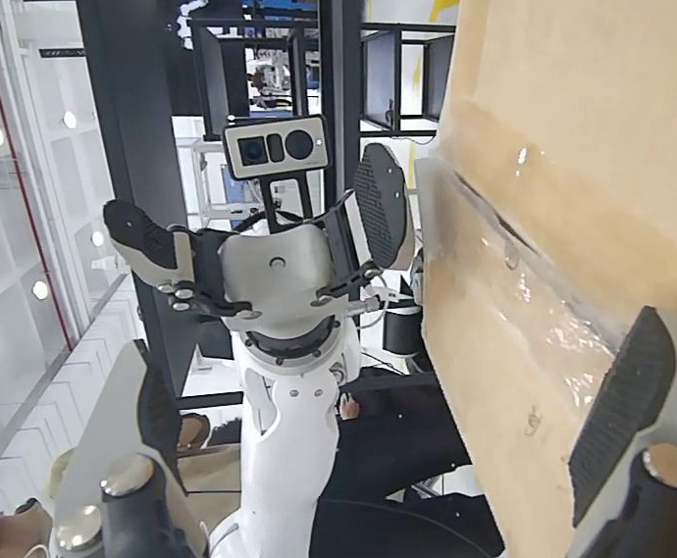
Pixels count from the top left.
Point <86, 516> has a depth from the camera of 3.1 inches.
The depth of point <383, 228> is 8.7 inches.
From where the picture was taken, point <557, 68> is about 5.3 inches away.
